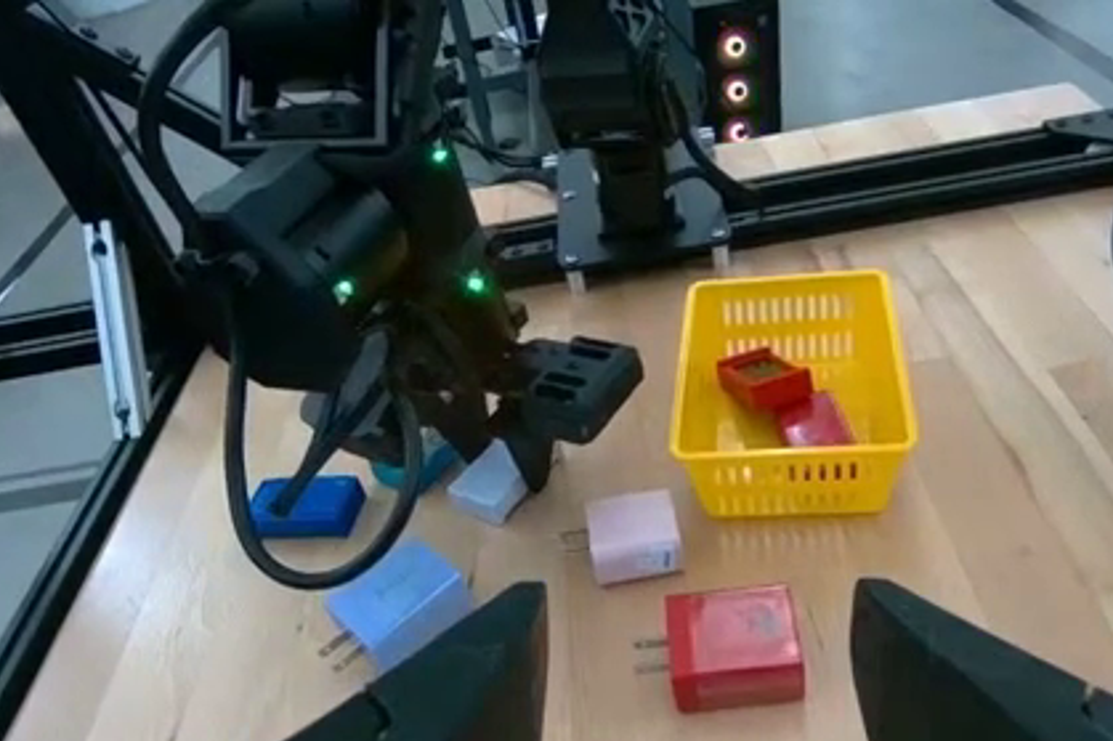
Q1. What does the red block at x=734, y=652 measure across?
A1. Approximately 52 millimetres.

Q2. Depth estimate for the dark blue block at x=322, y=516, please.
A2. 473 millimetres from the camera.

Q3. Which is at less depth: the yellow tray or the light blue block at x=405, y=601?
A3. I'd say the light blue block.

